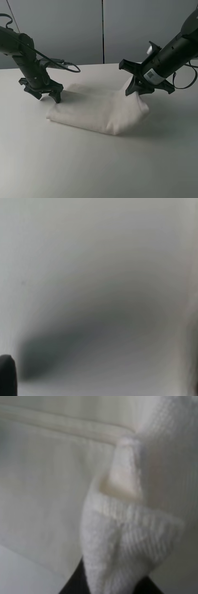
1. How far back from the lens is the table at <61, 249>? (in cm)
Approximately 11.5 centimetres
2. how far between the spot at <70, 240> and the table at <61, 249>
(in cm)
Approximately 0.5 centimetres
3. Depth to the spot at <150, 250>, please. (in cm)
Approximately 11.5 centimetres
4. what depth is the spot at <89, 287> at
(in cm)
Approximately 11.9 centimetres
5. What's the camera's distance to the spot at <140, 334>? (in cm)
Approximately 12.4 centimetres
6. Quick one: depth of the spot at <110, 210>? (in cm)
Approximately 11.1 centimetres
